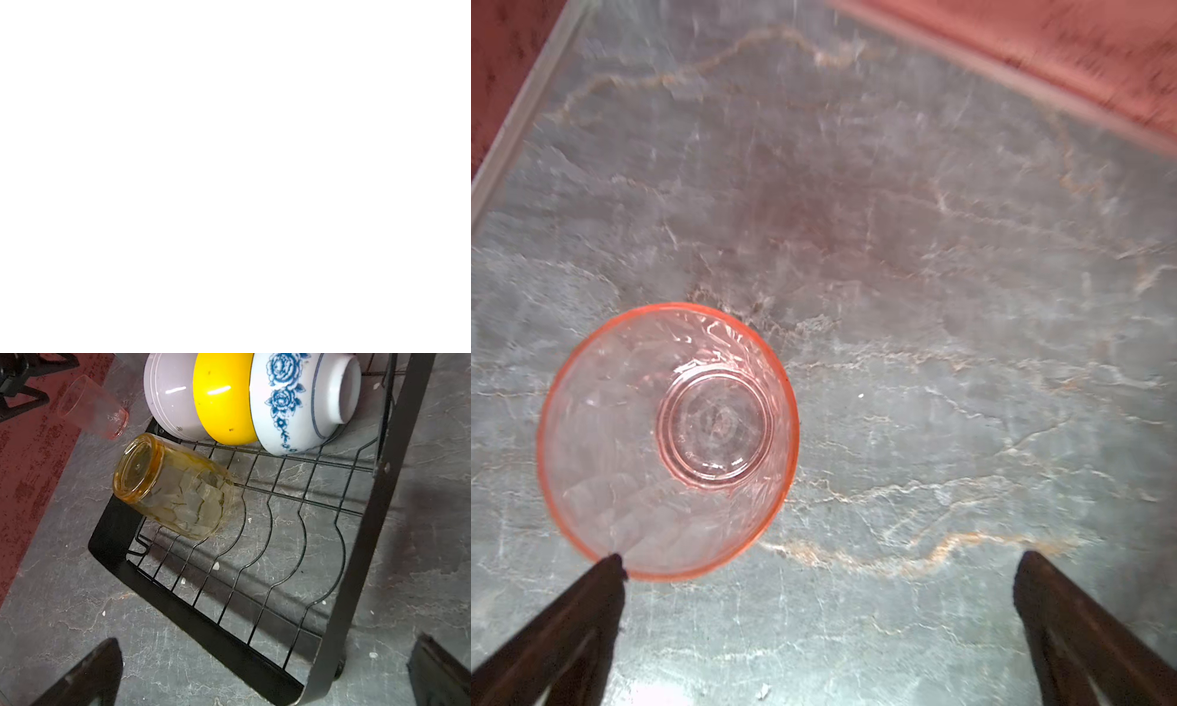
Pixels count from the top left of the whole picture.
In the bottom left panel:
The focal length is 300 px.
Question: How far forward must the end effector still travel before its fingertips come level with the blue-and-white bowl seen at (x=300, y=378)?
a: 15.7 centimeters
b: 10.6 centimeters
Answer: a

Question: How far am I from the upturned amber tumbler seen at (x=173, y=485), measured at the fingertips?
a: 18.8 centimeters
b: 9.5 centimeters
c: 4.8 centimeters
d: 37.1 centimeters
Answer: a

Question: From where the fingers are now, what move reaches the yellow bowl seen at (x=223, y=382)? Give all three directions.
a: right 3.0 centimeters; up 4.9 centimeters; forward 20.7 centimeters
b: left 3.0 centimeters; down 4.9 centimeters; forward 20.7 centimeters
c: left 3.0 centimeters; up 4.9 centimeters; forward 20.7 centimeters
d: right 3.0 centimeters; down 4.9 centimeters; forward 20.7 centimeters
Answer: c

